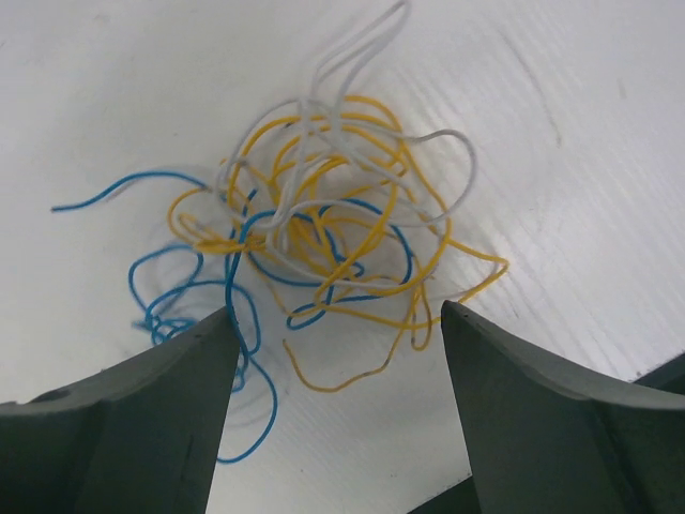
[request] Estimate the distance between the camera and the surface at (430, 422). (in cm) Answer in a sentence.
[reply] The distance from the camera to the surface at (430, 422) comes out to 21.0 centimetres.
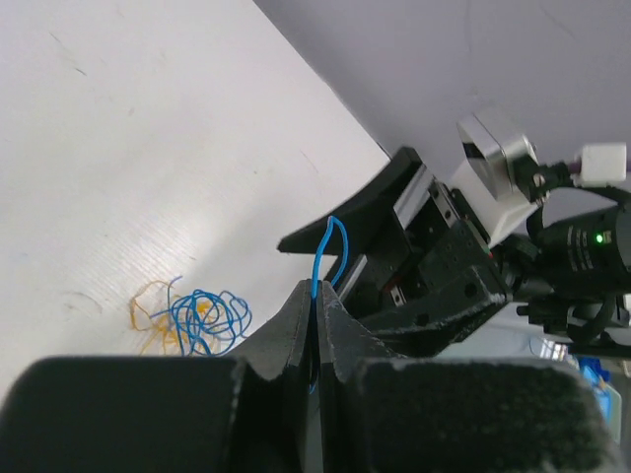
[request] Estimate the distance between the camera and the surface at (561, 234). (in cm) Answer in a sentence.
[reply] The distance from the camera to the surface at (561, 234) comes out to 25.7 centimetres.
